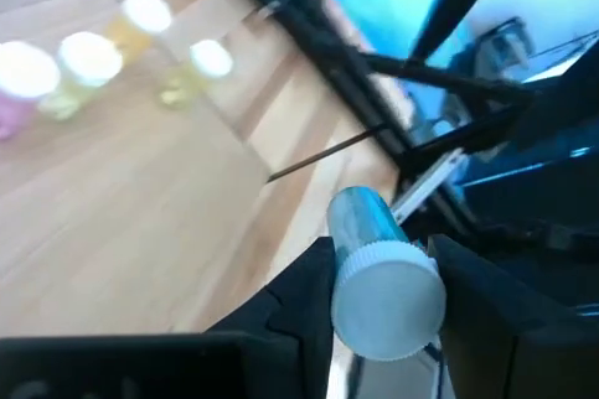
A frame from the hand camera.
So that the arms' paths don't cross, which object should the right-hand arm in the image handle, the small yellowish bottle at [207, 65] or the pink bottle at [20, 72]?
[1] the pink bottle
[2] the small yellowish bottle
2
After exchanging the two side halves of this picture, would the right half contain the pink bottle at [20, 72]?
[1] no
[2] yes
2
